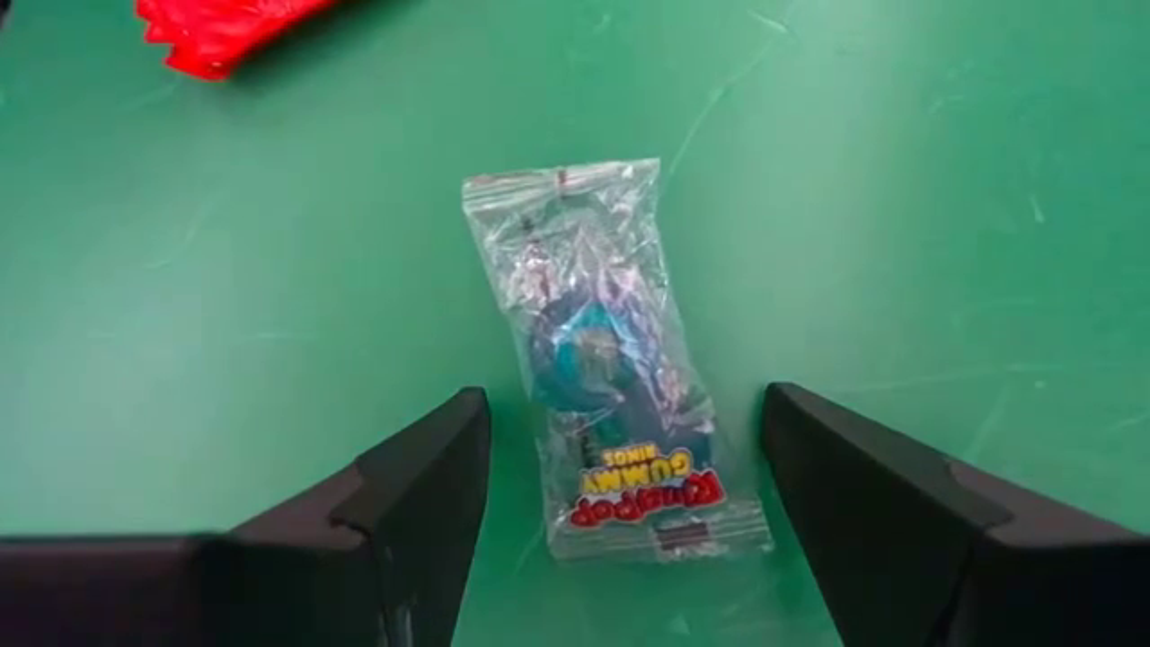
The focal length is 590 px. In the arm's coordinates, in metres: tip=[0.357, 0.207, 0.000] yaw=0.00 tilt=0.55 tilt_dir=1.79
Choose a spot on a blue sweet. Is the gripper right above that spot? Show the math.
Blue sweet: pixel (602, 351)
Where the gripper would land: (629, 422)
Offset right in the image ≈ -0.005 m
Offset up in the image ≈ 0.013 m
Image right, in the arm's axes = (cos(yaw), sin(yaw)) = (cos(0.00), sin(0.00)) = (1.000, 0.000)
Image up, in the arm's axes = (-sin(yaw), cos(yaw)) = (0.000, 1.000)
Move = offset right × image right + offset up × image up = -0.005 × (1.000, 0.000) + 0.013 × (0.000, 1.000) = (-0.005, 0.013) m
New position = tip + move = (0.357, 0.207) + (-0.005, 0.013) = (0.352, 0.220) m
Length of the move = √((-0.005)² + 0.013²) = 0.014 m
Lined up (within 0.02 m)? 0.014 < 0.02, so yes
